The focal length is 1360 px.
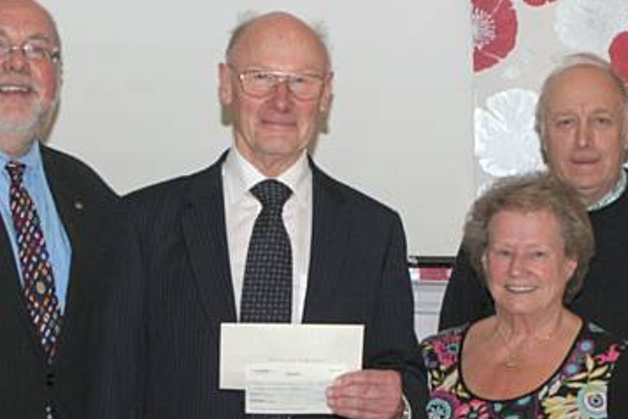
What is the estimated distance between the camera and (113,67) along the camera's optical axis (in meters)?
4.31

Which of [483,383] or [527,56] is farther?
[527,56]

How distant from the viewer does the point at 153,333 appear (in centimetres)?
270

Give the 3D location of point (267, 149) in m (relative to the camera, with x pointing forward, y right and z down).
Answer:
(2.75, -0.09, -0.12)

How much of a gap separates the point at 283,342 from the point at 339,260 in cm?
26

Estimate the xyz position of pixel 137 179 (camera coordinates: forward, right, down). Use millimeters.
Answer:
(4310, -556, -93)

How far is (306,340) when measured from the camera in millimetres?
2578

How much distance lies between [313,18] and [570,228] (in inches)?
61.8

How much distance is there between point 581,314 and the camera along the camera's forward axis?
10.7ft

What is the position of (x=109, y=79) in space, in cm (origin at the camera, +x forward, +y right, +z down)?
(431, -64, -41)

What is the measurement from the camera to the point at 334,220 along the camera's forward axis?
281cm

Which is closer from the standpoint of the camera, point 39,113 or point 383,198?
point 39,113

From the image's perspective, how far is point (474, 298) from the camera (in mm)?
3348

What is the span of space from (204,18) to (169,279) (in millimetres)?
1751

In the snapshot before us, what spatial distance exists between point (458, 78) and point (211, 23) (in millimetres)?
792

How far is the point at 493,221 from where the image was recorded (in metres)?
2.92

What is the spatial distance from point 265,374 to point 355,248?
1.20 ft

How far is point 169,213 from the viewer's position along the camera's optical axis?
9.02 feet

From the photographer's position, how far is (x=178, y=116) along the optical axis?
4295 millimetres

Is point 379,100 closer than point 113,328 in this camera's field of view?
No

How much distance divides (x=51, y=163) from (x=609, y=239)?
1381 millimetres
